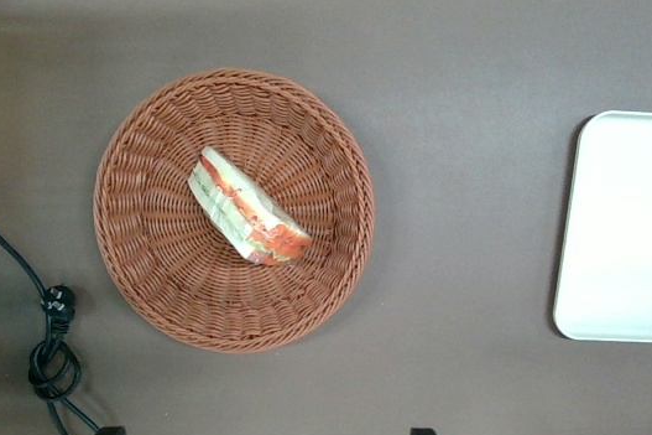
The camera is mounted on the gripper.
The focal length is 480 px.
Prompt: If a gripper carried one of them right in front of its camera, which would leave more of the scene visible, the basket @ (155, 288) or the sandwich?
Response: the sandwich

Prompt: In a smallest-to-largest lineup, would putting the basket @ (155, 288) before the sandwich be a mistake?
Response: yes

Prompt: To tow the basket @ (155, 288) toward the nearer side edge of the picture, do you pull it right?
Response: no

